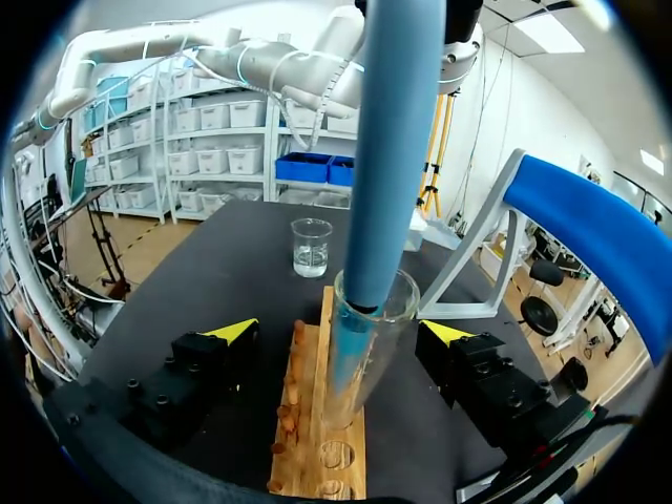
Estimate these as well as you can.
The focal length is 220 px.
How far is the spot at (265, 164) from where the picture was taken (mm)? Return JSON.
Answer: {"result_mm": 1654}
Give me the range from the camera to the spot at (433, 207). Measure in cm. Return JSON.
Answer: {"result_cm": 230.6}
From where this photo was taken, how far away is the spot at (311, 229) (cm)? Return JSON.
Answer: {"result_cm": 37.2}
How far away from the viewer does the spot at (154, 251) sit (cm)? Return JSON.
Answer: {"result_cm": 147.4}
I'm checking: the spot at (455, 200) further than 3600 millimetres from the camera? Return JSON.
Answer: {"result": false}
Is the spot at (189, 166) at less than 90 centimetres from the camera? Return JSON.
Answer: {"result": false}
